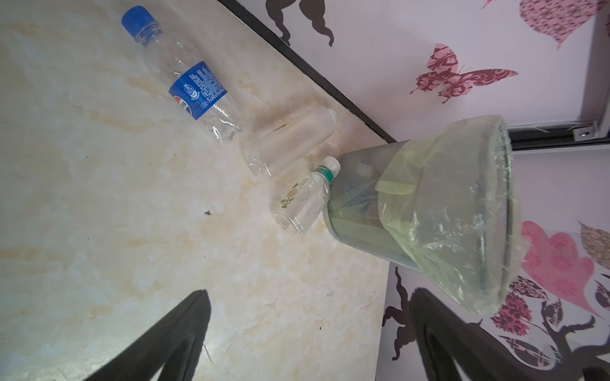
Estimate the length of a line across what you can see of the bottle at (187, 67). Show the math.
Actual size ≈ 5.1 cm
Endpoints: (167, 85), (201, 57)
Size in the image = sqrt((201 - 167)^2 + (85 - 57)^2) = 44 px
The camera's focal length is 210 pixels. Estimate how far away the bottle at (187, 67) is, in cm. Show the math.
Distance = focal length * actual size / size in the image = 210 * 5.1 / 44 = 24.3 cm
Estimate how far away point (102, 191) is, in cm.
23.8
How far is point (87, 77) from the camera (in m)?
0.230
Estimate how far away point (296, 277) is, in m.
0.421
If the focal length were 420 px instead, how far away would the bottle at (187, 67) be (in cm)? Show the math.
Distance = focal length * actual size / size in the image = 420 * 5.1 / 44 = 48.7 cm
